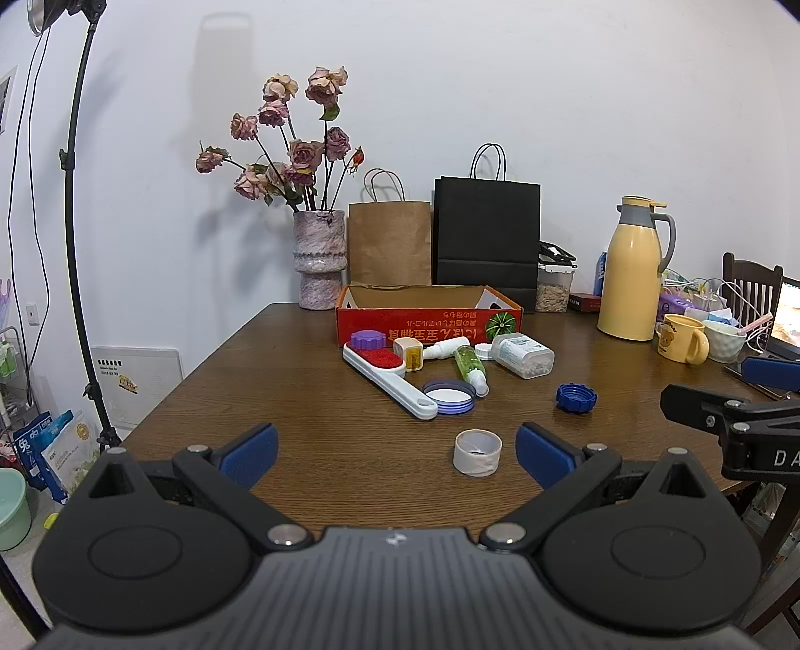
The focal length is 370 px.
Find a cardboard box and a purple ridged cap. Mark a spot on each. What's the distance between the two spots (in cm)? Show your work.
Cardboard box: pixel (429, 314), depth: about 61.9 cm
Purple ridged cap: pixel (368, 339), depth: about 54.2 cm
Offset in the image plane: about 10.3 cm
Depth offset = 61.9 - 54.2 = 7.7 cm
Total distance = sqrt(offset in the image plane^2 + depth offset^2) = sqrt(10.3^2 + 7.7^2) = 12.9 cm
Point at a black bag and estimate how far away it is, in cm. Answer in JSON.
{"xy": [487, 224], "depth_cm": 83.2}
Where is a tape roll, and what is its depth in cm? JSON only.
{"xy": [476, 457], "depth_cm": 30.9}
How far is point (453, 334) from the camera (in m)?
0.636
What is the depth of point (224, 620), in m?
0.036
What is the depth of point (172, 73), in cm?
75.8
